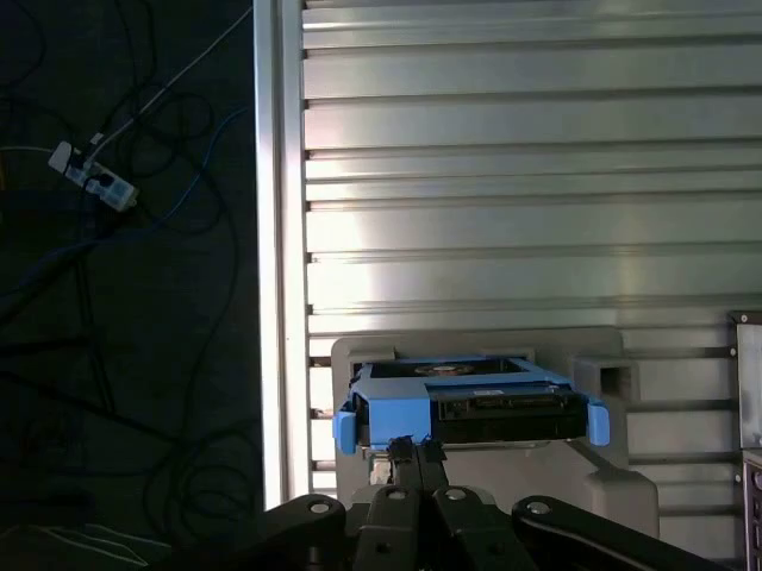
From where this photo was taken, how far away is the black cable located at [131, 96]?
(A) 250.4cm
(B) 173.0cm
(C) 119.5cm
C
